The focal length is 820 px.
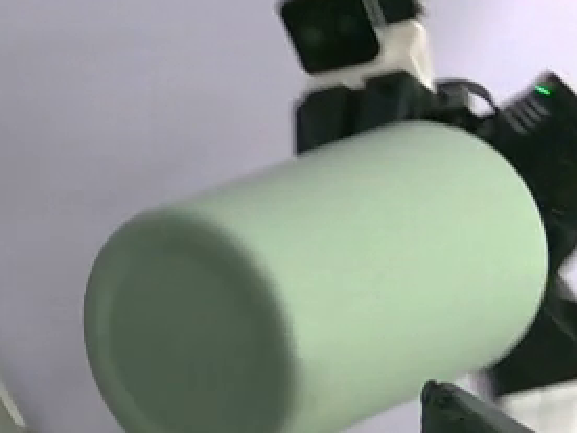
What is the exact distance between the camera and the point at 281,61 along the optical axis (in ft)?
2.701

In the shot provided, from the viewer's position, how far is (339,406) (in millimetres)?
178

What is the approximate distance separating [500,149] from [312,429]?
0.858 ft

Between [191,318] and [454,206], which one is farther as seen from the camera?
[454,206]

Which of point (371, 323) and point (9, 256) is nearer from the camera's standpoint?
point (371, 323)

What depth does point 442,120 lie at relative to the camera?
0.365 m

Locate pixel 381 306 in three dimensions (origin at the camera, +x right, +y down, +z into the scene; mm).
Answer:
(21, 20, 185)

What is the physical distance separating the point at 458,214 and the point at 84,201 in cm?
67.7

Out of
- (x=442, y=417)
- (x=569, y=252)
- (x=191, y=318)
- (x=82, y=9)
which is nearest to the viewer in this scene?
(x=442, y=417)

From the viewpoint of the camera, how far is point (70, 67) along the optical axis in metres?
0.826

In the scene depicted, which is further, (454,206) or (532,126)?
(532,126)

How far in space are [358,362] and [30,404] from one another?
0.783m

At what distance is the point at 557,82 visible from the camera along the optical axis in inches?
15.96

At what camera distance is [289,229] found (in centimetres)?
17.7

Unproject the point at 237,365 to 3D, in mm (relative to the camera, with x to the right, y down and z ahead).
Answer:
(-11, 31, 169)

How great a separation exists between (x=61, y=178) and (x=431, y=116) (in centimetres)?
56.4

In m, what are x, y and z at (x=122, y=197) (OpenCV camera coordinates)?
(-0.173, -0.019, 0.844)

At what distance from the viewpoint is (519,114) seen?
40.8 centimetres

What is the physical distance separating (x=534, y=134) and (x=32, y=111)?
1.894ft

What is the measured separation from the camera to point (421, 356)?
0.658 feet

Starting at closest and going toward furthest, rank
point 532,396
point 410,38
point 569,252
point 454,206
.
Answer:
1. point 454,206
2. point 410,38
3. point 569,252
4. point 532,396

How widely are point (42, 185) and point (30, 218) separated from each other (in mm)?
39

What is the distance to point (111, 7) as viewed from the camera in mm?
817
